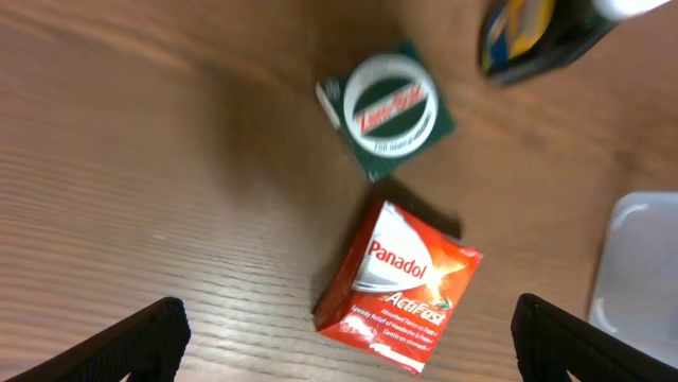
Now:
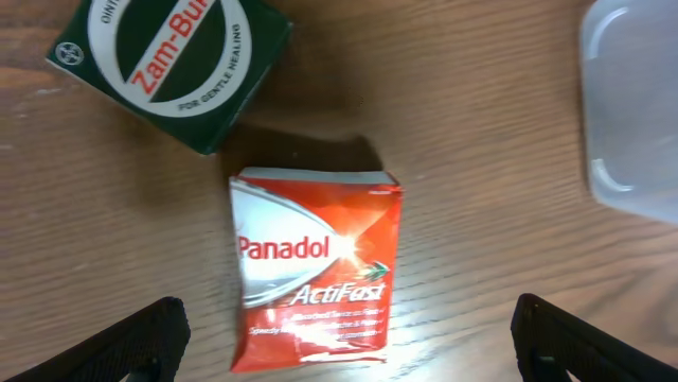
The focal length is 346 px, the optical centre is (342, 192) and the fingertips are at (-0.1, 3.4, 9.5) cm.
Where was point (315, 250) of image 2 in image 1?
[415, 271]
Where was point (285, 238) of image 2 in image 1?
[402, 255]
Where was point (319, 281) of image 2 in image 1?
[408, 293]
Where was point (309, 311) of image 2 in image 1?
[393, 311]
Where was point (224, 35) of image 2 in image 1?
[419, 119]
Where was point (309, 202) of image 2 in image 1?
[425, 239]
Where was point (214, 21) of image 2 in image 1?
[417, 109]
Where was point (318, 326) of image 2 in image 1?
[393, 325]
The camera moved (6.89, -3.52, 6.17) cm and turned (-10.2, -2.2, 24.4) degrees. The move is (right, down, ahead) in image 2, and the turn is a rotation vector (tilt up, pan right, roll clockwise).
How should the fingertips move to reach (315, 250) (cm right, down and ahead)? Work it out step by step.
Match in image 1: (415, 271)
Lens distortion: small
Corrected for the turn = (415, 271) rotated by (10.2, 2.2, -24.4) degrees = (441, 171)
Parallax in x = 441 - 315 = 126 px
Pixels from centre = 441 - 342 = 99 px
Depth = (focal length * move right - pixels from centre * move ahead) / parallax = (346 * 6.89 - 99 * 6.17) / 126 = (2383.94 - 610.83) / 126 = 1773.11 / 126 = 14.1 cm
Right of the camera = (x - centre x) * depth / focal length = (315 - 342) * 14.1 / 346 = -1.1 cm
Down from the camera = (y - centre y) * depth / focal length = (250 - 192) * 14.1 / 346 = 2.4 cm
Offset = (right, down, depth) - fingertips = (-1.1, 2.4, 14.1) - (-0.1, 3.4, 9.5) = (-1.0, -1.0, 4.6) cm
Between the fingers? no
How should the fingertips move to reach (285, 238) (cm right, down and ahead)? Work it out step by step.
Match in image 1: (402, 255)
Lens distortion: small
Corrected for the turn = (402, 255) rotated by (10.2, 2.2, -24.4) degrees = (423, 162)
Parallax in x = 423 - 285 = 138 px
Pixels from centre = 423 - 342 = 81 px
Depth = (focal length * move right - pixels from centre * move ahead) / parallax = (346 * 6.89 - 81 * 6.17) / 138 = (2383.94 - 499.77) / 138 = 1884.17 / 138 = 13.7 cm
Right of the camera = (x - centre x) * depth / focal length = (285 - 342) * 13.7 / 346 = -2.3 cm
Down from the camera = (y - centre y) * depth / focal length = (238 - 192) * 13.7 / 346 = 1.8 cm
Offset = (right, down, depth) - fingertips = (-2.3, 1.8, 13.7) - (-0.1, 3.4, 9.5) = (-2.2, -1.6, 4.2) cm
Between the fingers? no
